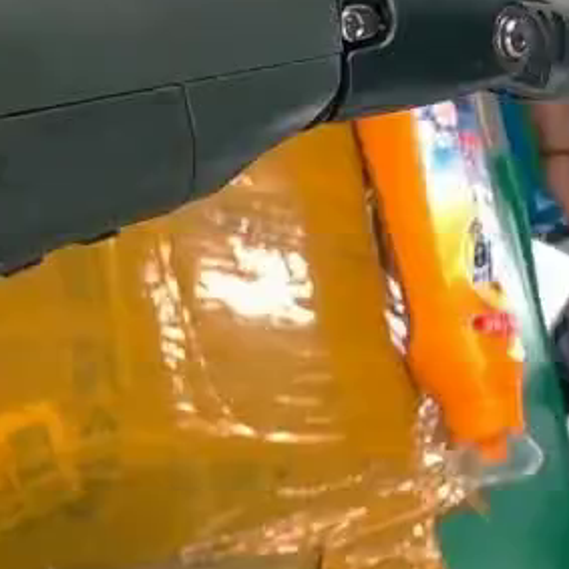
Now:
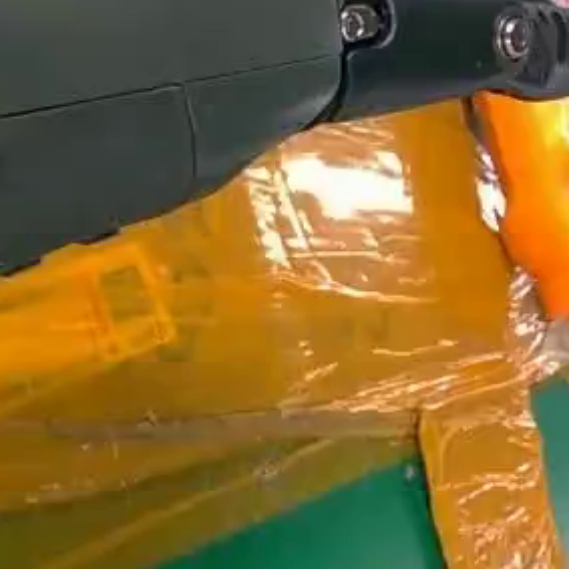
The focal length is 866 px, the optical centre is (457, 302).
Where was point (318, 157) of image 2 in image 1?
[228, 298]
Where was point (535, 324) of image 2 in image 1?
[442, 454]
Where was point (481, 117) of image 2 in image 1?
[390, 250]
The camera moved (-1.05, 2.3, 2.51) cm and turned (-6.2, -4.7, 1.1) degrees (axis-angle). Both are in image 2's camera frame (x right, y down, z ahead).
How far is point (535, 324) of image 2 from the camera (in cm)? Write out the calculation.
Match in image 1: (442, 454)
Lens distortion: small
Corrected for the turn = (442, 454) rotated by (6.2, 4.7, -1.1) degrees = (515, 359)
Disparity in y = 359 - 324 = 35 px
Pixels from centre = 359 - 302 = 57 px
Depth = (focal length * move down - pixels from centre * move ahead) / disparity = (866 * 2.3 - 57 * 2.51) / 35 = (1991.8 - 143.07) / 35 = 1848.73 / 35 = 52.8 cm
